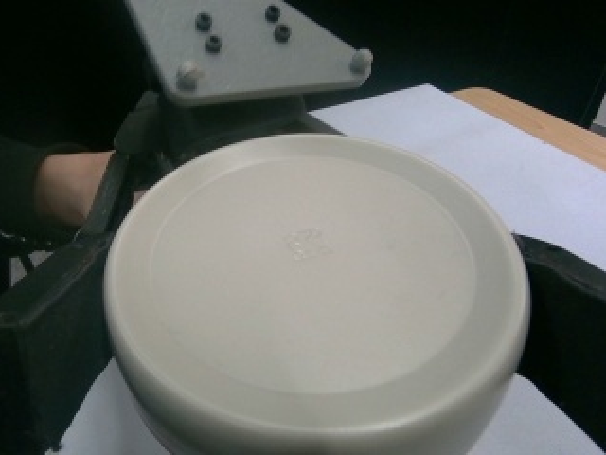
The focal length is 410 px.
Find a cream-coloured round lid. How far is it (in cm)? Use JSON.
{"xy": [317, 285], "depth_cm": 7.5}
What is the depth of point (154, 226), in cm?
8.4
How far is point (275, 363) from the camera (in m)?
0.064
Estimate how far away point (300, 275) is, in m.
0.076
